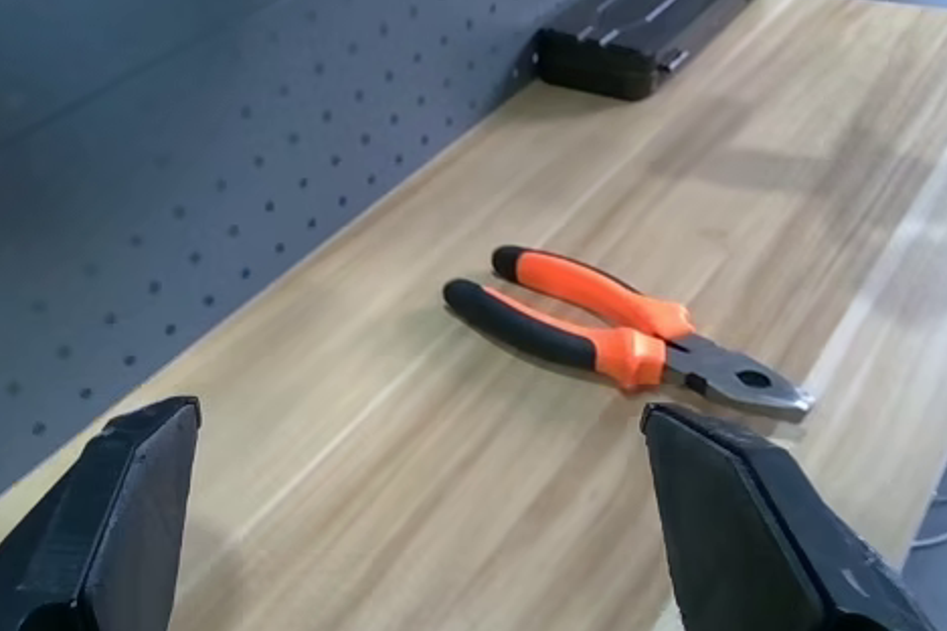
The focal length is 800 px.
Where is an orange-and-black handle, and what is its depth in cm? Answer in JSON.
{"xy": [563, 278], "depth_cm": 35.9}
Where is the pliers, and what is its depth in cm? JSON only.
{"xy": [654, 348], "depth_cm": 31.5}
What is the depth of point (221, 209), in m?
0.349
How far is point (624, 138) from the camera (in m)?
0.453
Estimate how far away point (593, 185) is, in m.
0.424
